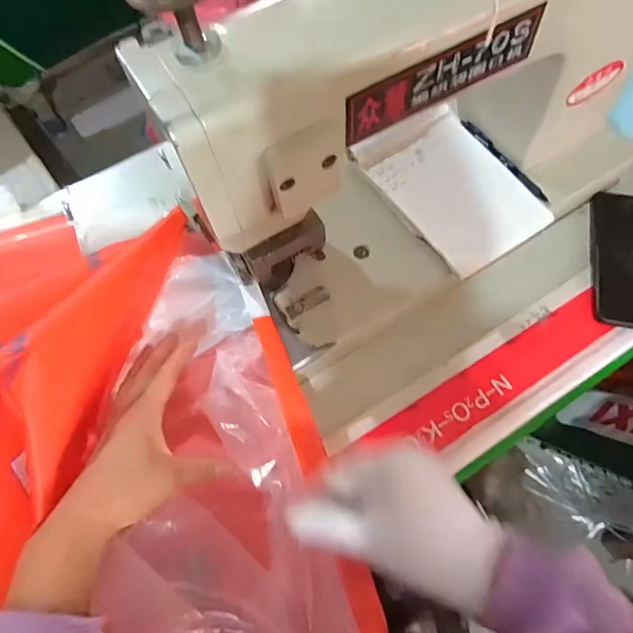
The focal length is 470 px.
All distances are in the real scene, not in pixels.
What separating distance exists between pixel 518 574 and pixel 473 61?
0.33 meters

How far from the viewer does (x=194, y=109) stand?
0.26 metres

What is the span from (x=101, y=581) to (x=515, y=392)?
399 mm

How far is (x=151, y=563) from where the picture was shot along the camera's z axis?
0.37 m

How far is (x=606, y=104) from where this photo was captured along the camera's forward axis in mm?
513

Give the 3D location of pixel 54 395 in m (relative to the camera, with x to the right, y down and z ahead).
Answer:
(-0.190, 0.056, 0.347)

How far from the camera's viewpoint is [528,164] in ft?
1.64

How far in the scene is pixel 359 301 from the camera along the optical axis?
471mm

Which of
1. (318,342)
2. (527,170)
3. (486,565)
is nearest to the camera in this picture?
(486,565)

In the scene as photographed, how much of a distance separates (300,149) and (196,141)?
0.228 feet

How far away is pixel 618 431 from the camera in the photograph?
95.8cm

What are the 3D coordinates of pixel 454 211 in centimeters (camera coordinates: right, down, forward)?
(14.6, -11.3, 49.8)

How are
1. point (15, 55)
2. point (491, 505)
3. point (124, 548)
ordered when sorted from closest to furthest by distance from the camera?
point (124, 548) → point (491, 505) → point (15, 55)

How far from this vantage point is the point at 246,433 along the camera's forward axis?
410 millimetres

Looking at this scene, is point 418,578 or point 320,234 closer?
point 418,578

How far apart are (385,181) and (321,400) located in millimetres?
246

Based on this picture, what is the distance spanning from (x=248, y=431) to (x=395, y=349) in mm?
172

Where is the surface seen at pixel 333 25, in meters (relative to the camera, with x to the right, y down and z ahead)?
(0.011, -0.180, 0.285)

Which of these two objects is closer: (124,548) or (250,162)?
(250,162)

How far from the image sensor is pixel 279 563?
372mm

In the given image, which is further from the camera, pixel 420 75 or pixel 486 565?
pixel 420 75

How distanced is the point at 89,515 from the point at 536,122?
0.51m

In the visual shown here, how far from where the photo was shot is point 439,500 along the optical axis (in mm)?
306
